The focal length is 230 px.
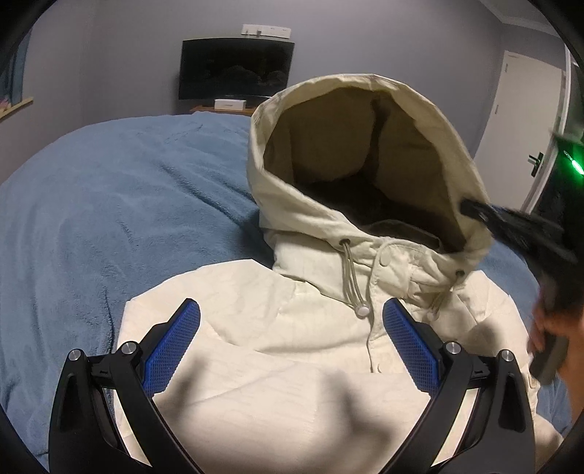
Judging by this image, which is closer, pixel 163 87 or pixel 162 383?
pixel 162 383

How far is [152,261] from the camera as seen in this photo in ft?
0.748

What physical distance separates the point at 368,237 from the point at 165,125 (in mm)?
704

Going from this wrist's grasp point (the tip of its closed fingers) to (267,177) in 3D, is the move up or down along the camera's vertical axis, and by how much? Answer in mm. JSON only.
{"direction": "up", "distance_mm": 97}

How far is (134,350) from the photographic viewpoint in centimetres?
5.9

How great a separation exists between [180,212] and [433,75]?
2.045m

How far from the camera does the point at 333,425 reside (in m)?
0.140

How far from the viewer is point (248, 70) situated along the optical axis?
1104 mm

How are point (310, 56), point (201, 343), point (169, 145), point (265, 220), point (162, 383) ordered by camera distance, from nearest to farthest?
1. point (162, 383)
2. point (201, 343)
3. point (265, 220)
4. point (169, 145)
5. point (310, 56)

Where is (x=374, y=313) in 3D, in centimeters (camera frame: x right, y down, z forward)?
(8.4, 7.5, 21.2)

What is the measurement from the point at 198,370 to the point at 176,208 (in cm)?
23.8

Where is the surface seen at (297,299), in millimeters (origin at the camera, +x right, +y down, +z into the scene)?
(4, 58, 211)

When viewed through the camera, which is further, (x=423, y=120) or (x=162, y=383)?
(x=423, y=120)

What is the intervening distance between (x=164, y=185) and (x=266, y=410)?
361mm

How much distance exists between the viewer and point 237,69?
3.566 feet

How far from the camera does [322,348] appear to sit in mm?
191

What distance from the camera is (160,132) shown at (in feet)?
1.718

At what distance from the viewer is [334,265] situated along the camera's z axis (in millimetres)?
230

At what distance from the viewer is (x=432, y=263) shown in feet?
0.728

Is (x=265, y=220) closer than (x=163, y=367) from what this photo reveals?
No

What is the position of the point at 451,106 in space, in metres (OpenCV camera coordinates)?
(1.406, -1.180, 1.359)

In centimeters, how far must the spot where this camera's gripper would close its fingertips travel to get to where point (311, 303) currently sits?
8.7

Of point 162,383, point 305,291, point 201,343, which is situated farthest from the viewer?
point 305,291

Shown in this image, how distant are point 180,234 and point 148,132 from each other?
48.7cm

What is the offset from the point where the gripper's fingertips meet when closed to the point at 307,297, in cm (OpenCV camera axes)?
(1.5, 2.2, 8.3)

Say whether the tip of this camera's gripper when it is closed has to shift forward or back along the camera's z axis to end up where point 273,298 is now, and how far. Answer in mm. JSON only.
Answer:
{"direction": "forward", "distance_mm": 80}

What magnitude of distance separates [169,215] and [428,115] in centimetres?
35.3
